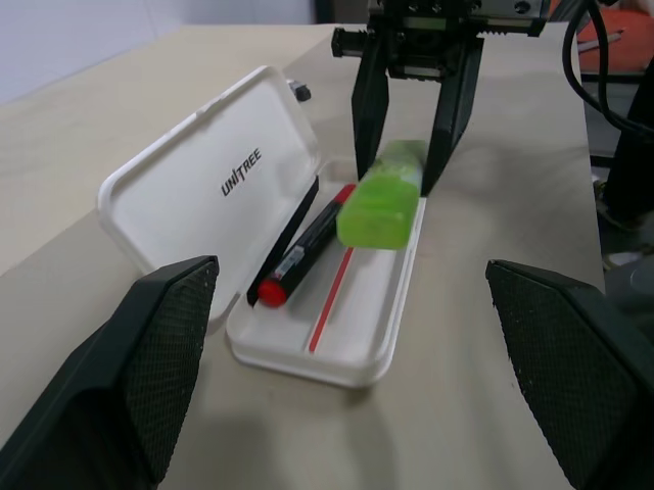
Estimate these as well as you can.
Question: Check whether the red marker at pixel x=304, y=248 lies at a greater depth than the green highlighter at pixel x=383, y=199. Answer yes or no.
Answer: yes

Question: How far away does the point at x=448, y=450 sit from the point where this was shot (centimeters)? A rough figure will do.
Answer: 16

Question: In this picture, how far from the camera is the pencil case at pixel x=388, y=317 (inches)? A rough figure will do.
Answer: 8

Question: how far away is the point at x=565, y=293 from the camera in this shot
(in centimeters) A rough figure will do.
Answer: 7

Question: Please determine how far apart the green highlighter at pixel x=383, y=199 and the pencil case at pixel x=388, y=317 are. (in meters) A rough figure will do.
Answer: 0.07

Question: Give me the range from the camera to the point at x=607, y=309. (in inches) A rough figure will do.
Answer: 3

